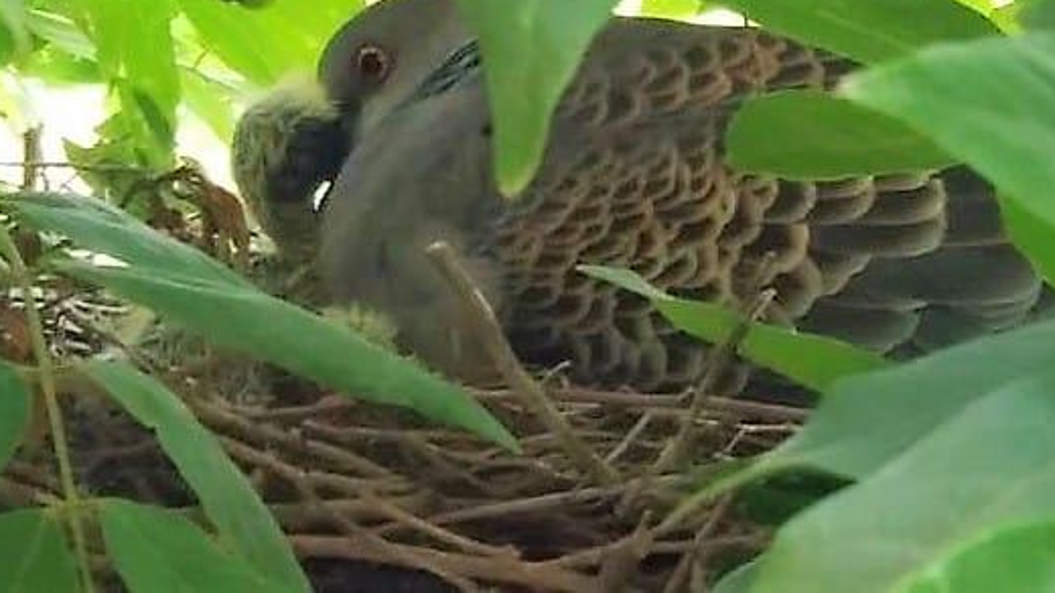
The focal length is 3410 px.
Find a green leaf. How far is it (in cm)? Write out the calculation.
Pixel: (244, 311)
Opposite edges: (9, 198), (512, 441)
Span in the image = √((512 - 9)² + (441 - 198)²) = 559 px
Actual span ≈ 12.6 cm
Distance = focal length × actual span / span in the image = 3410 × 12.6 / 559 = 76.9 cm
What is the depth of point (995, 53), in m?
0.574
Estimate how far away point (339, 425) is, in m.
1.177
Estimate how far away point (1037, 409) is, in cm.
61.2
